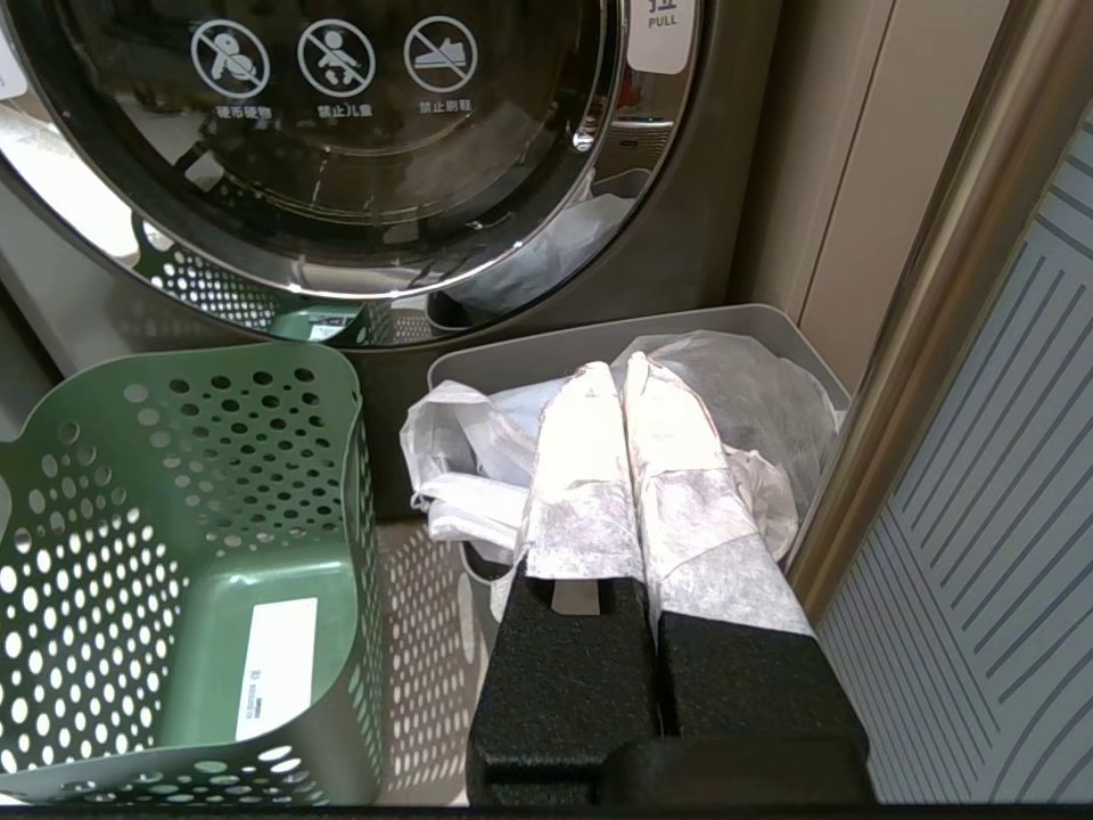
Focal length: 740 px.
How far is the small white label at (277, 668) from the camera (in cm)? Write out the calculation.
Actual size ≈ 7.5 cm
Edges: (244, 665), (312, 673)
Size in the image = √((312 − 244)² + (673 − 665)²) = 68 px
Depth = focal length × actual size / size in the image = 740 × 7.5 / 68 = 81.6 cm
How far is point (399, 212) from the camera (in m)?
0.61
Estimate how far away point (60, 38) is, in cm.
49.1
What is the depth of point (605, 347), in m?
0.73
